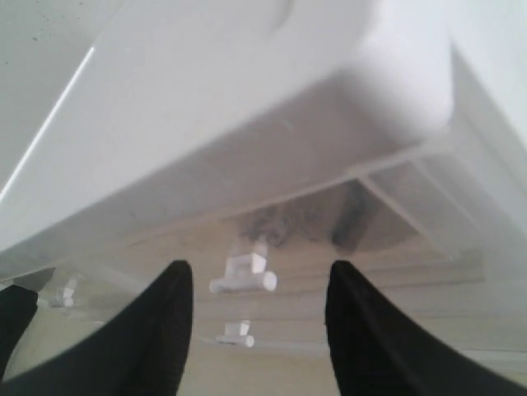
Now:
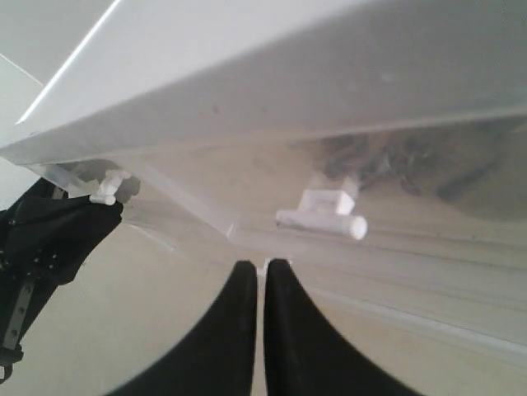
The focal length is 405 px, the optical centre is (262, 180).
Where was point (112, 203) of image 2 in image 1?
[74, 302]
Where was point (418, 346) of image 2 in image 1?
hidden
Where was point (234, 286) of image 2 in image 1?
on the gripper
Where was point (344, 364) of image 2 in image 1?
on the gripper
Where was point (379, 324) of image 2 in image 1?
hidden
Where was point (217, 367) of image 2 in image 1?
on the gripper
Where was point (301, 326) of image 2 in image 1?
on the gripper
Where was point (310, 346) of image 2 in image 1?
on the gripper
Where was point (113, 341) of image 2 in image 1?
out of view
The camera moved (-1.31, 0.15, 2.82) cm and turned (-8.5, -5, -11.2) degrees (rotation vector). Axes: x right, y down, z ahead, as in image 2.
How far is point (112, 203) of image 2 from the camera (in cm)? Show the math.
Same point in image 1: (74, 302)
Lens distortion: small
Without the rotation = (74, 302) rotated by (8.5, 5, 11.2) degrees = (106, 203)
Shift in x = 106 - 112 = -6 px, too small to triangulate
Depth by eye ~ 26.1 cm
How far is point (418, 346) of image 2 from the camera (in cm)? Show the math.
Same point in image 1: hidden, so can't triangulate
Depth by eye ~ 25.0 cm
